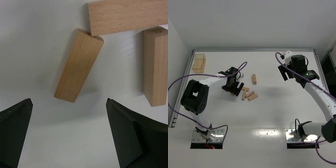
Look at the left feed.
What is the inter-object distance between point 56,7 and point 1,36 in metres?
0.059

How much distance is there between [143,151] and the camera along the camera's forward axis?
7.4 centimetres

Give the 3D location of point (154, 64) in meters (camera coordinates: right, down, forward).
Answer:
(0.061, -0.018, 0.126)

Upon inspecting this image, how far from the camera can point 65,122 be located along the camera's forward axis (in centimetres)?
19.7

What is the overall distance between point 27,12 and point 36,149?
21.2 cm

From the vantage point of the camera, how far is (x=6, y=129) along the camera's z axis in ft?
0.302

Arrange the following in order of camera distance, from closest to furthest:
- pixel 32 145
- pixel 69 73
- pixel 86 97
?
pixel 69 73
pixel 86 97
pixel 32 145

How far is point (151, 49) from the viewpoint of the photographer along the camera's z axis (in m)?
0.123

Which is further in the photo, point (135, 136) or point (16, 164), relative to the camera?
point (16, 164)

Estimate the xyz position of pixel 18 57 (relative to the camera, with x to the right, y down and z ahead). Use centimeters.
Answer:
(-6.8, -2.7, 14.1)

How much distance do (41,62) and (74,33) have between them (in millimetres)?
45

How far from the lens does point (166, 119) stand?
0.649 ft

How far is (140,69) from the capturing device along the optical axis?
0.153 metres

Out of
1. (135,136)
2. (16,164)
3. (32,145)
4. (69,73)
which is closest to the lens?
(135,136)

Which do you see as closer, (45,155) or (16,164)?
(16,164)

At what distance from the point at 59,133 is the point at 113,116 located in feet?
0.376

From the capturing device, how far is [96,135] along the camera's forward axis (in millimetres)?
216

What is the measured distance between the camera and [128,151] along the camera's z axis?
0.307 ft

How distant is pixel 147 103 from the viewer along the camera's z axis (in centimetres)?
18.0

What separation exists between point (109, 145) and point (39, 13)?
0.695ft

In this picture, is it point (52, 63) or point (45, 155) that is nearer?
point (52, 63)

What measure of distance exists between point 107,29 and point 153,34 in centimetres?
3.8

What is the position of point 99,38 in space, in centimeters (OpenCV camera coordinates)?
(1.3, -4.0, 12.6)
